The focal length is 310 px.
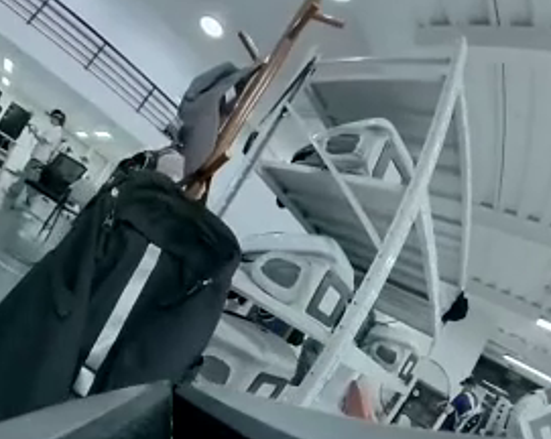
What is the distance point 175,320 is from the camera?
422 millimetres

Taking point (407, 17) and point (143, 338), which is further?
point (407, 17)

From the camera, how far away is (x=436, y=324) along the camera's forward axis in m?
1.755

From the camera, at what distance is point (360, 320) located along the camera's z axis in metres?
0.699

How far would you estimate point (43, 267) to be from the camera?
32.0 centimetres

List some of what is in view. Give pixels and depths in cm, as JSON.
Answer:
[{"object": "backpack", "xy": [98, 303], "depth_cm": 39.3}]

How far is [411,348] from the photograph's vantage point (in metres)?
1.540

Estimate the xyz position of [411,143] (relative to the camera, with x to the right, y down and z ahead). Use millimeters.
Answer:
(572, -310, 1304)

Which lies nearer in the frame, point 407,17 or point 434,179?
point 434,179

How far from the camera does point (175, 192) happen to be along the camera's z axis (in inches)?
19.24

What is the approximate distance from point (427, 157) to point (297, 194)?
56.5 centimetres

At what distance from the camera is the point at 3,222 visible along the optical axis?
2036mm

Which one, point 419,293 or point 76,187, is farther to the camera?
point 76,187

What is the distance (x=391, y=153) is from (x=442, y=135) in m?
0.177

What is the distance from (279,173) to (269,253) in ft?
1.140

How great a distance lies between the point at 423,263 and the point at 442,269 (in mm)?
1351

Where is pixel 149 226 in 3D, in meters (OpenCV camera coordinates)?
(-0.199, 0.010, 0.461)

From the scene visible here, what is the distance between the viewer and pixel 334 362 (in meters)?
0.666
